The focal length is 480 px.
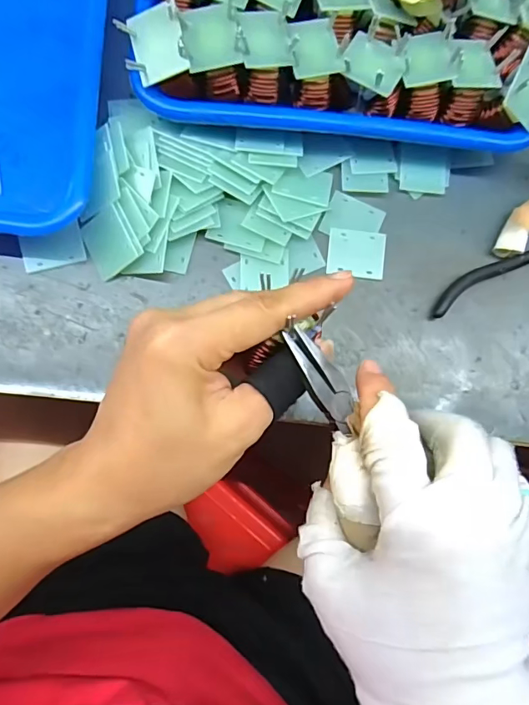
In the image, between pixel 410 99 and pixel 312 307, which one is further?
pixel 410 99

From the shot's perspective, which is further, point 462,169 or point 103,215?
point 462,169

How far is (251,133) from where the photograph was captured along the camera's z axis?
0.971 ft

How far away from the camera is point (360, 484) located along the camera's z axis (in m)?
0.195

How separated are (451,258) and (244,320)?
6.88 inches

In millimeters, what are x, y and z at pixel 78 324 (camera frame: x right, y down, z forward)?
(-107, -16, 281)

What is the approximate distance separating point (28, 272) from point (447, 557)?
26.2 cm

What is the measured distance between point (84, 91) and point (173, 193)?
0.235 ft

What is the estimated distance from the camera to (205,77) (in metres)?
0.271

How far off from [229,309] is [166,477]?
0.230 feet

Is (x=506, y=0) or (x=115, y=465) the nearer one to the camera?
(x=115, y=465)

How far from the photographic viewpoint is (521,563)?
0.172 m

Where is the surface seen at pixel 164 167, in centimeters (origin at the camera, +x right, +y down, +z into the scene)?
(-5.7, -10.7, 28.3)

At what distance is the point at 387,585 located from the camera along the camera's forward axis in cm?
16.8

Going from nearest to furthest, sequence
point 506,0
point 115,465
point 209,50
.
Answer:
point 115,465 < point 209,50 < point 506,0

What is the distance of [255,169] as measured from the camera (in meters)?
0.288

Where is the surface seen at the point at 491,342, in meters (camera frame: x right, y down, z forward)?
(0.141, -0.006, 0.294)

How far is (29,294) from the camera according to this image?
11.11 inches

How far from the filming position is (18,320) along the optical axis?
280mm

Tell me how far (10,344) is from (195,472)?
15.6cm

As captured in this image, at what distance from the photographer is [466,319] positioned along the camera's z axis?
0.967 ft

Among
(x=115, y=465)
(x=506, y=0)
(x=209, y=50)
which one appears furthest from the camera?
(x=506, y=0)

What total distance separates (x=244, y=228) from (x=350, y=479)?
0.164 metres
